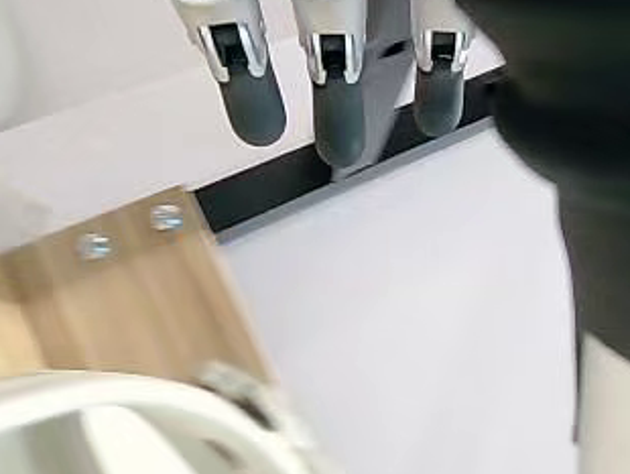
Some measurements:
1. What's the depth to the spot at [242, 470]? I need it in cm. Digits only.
15.5
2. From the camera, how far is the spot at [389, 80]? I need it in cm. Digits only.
16.7
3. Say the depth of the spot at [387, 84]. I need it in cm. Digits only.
16.7
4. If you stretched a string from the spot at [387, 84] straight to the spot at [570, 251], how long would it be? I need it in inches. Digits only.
4.4
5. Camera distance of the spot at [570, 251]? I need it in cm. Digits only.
6.3
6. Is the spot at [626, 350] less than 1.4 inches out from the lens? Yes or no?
No.
